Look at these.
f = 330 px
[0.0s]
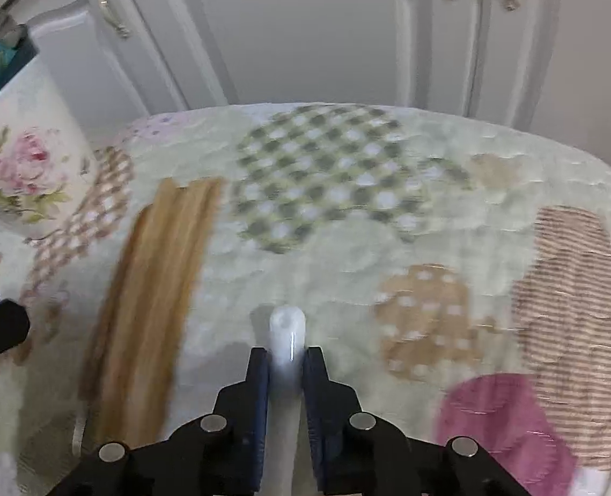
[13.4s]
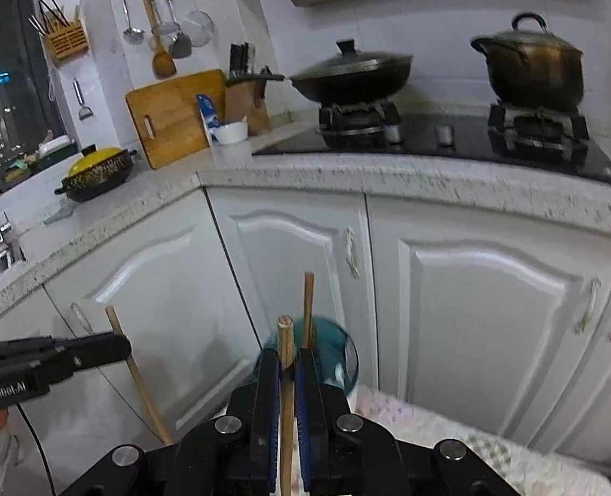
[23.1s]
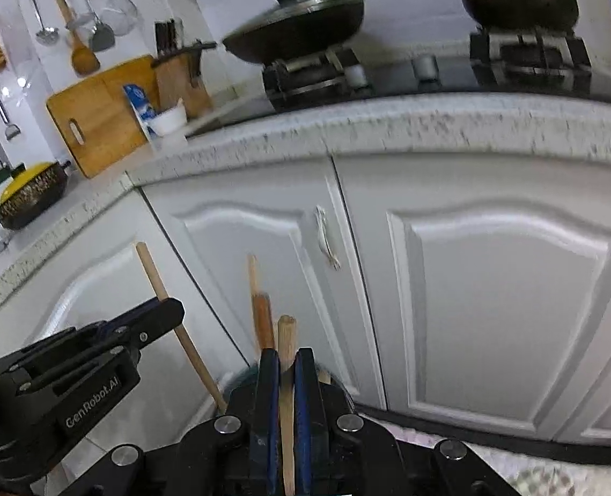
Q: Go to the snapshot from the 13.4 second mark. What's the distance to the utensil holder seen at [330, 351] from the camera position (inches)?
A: roughly 15.3 inches
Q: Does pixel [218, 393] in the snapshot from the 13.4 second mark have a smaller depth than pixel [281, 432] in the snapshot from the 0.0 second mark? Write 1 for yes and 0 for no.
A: 0
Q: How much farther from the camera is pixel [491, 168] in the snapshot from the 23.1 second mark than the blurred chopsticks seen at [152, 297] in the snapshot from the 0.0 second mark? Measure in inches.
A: 6.4 inches
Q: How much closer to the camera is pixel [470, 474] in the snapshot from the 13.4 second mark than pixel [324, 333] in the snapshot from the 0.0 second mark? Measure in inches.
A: 3.0 inches
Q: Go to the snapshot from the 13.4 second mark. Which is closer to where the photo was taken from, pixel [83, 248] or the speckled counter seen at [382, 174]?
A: the speckled counter seen at [382, 174]
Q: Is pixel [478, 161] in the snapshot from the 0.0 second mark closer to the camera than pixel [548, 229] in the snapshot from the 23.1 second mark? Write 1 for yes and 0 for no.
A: 1
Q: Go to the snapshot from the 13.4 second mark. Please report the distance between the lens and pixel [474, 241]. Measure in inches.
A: roughly 18.6 inches
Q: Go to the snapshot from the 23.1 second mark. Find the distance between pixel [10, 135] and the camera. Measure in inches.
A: roughly 28.1 inches
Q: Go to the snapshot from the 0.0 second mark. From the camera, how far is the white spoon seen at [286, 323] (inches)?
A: roughly 4.8 inches
